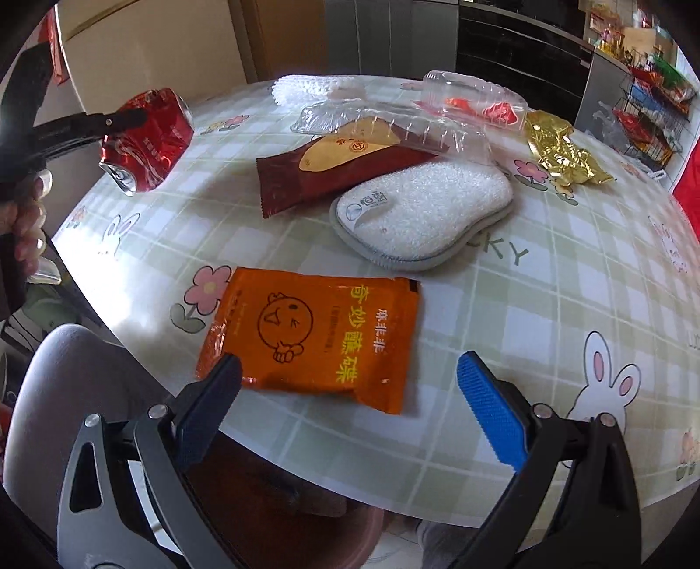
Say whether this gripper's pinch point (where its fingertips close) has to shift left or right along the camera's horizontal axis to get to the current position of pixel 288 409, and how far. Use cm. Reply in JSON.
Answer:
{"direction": "left", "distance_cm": 3.3}

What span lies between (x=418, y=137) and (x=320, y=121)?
9.1 centimetres

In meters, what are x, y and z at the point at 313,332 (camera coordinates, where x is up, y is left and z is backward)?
(-0.027, 0.019, -0.138)

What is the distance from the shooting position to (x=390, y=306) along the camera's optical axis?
0.145 metres

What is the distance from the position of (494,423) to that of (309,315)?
0.343ft

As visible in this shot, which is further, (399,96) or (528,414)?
(399,96)

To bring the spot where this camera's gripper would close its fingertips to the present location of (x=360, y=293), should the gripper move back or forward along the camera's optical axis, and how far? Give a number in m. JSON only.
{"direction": "forward", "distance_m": 0.021}

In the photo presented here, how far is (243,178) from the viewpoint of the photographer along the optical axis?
0.237m

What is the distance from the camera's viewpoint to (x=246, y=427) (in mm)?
119

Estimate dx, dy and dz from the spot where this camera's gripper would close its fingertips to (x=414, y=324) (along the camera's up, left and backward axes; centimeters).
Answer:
(1.2, -3.5, -1.6)

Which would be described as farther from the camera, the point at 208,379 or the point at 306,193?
the point at 306,193

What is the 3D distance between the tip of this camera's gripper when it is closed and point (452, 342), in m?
0.056

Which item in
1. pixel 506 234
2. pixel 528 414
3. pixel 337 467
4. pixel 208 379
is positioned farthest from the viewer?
pixel 506 234

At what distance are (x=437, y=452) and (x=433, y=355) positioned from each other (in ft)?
0.172

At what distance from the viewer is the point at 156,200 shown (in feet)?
0.802

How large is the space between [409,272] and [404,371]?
0.063 metres

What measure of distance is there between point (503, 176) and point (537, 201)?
47mm

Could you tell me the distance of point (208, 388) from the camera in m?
0.080

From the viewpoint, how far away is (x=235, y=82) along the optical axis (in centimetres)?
59.3

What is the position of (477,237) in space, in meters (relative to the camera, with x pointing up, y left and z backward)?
(0.031, -0.091, -0.177)

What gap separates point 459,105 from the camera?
252 millimetres

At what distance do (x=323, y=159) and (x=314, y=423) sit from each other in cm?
18.7

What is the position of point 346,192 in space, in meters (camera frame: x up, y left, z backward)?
(0.063, 0.003, -0.188)

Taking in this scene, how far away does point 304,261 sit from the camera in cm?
17.4

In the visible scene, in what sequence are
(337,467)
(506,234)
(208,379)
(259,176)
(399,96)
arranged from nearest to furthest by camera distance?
(208,379)
(337,467)
(506,234)
(259,176)
(399,96)

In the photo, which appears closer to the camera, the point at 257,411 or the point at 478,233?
the point at 257,411

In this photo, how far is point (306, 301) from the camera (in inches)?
5.88
